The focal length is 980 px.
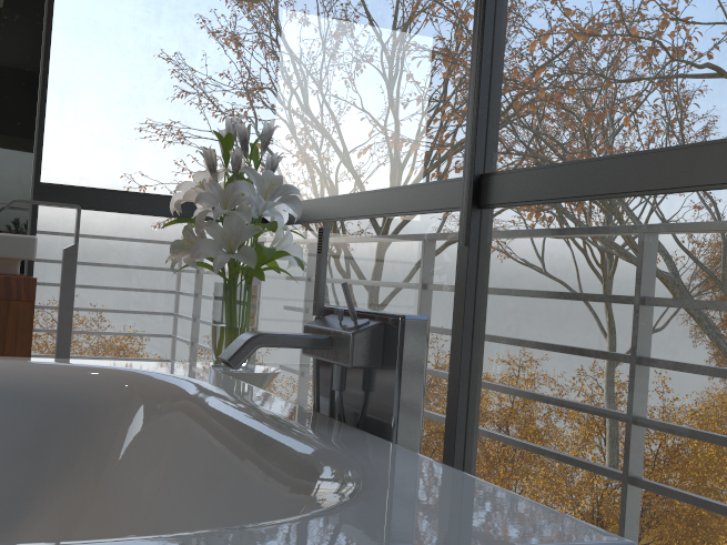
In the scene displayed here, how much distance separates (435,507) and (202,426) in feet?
3.18

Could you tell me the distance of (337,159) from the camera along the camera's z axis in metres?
5.54

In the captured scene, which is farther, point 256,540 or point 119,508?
point 119,508

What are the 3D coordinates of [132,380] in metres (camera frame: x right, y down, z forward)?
(-0.58, 0.27, 2.49)

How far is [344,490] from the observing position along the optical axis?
1.31 metres

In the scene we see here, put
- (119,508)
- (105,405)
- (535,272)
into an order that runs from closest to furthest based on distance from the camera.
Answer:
1. (119,508)
2. (105,405)
3. (535,272)

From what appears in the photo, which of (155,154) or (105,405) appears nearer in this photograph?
(105,405)

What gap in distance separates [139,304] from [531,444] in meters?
2.83

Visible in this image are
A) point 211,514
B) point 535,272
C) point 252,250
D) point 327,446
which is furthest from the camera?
point 535,272

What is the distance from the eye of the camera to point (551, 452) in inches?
190

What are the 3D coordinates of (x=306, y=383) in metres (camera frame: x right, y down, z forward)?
(-0.44, 0.85, 7.59)

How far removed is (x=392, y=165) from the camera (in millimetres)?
21117

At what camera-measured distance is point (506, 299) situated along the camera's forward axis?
385cm

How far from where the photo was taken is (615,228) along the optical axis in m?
4.91

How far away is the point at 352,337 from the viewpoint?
5.92 feet

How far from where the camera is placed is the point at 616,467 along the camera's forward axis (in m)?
29.3

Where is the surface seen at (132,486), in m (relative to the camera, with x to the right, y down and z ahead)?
(-0.53, 0.49, 2.27)

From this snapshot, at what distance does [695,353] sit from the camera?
3.05 m

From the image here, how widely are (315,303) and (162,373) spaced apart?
0.62 meters

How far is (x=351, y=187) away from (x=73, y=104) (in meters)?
2.21

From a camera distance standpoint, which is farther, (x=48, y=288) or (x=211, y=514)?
(x=48, y=288)

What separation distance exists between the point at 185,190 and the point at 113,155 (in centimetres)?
360

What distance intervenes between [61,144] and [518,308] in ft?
12.3
